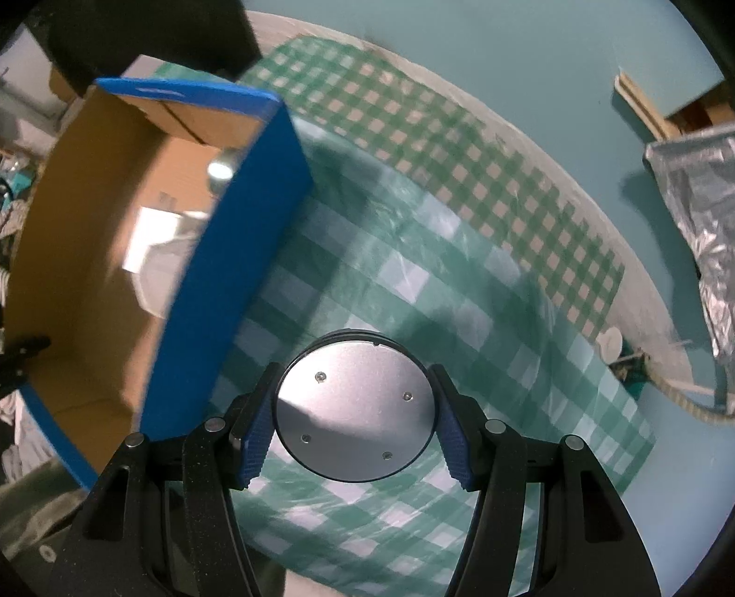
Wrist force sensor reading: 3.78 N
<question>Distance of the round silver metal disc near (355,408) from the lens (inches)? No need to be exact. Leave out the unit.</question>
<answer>4</answer>
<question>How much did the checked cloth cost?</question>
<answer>Can't tell from the photo</answer>
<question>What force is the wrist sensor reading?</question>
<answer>The wrist sensor is reading 3.78 N.</answer>
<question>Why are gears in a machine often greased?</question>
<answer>Grease cuts friction and wear where the gear teeth rub together.</answer>
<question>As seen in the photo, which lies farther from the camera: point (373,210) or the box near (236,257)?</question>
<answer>point (373,210)</answer>
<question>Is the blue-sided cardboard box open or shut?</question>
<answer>Open</answer>
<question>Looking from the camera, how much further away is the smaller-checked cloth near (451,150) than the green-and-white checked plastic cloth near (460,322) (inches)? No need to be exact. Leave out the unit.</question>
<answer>13</answer>
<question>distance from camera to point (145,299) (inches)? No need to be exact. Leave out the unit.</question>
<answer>6</answer>
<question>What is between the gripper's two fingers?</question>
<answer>A round object with a silver top</answer>
